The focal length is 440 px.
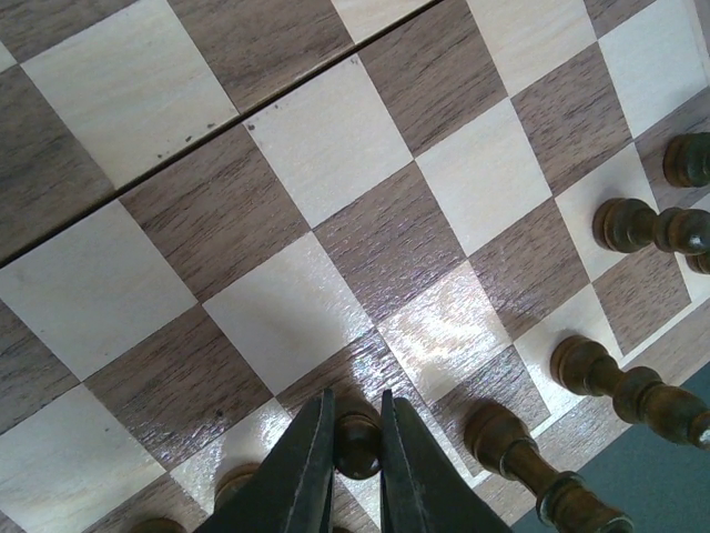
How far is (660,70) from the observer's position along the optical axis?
0.12m

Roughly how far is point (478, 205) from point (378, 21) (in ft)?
0.17

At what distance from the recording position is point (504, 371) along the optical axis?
0.12 meters

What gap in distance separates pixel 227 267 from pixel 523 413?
0.10 m

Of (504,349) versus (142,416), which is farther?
(504,349)

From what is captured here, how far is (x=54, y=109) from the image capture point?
8.5cm

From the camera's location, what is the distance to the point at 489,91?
0.11m

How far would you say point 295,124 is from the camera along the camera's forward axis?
0.10 m

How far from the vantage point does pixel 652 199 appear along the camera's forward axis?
129 mm

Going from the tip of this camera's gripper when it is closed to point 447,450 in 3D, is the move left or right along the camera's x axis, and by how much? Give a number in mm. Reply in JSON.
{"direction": "right", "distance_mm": 26}

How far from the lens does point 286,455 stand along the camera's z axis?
0.07 m

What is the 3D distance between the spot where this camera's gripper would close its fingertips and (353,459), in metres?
0.008

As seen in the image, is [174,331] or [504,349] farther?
[504,349]

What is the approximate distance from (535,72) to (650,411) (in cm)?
8.8

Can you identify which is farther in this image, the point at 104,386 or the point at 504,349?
the point at 504,349

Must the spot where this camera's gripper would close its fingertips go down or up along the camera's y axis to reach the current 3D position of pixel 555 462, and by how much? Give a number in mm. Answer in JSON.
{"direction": "down", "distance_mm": 28}

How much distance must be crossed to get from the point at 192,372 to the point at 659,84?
14.8cm

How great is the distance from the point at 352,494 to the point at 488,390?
4.8cm

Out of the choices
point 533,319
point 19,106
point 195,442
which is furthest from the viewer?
point 533,319

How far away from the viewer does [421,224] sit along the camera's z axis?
11.0 cm

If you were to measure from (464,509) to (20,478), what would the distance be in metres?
0.10

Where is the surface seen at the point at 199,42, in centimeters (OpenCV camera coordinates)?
(-3.3, -4.7, 9.0)

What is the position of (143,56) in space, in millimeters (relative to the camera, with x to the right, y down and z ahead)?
(-43, -43, 88)

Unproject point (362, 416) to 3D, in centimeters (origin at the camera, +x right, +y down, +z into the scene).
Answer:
(0.1, 3.3, 9.8)

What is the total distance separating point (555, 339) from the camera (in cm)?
12.8

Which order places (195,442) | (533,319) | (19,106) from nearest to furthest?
(19,106)
(195,442)
(533,319)

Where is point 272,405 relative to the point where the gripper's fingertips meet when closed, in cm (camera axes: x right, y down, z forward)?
(-2.2, 0.1, 1.2)
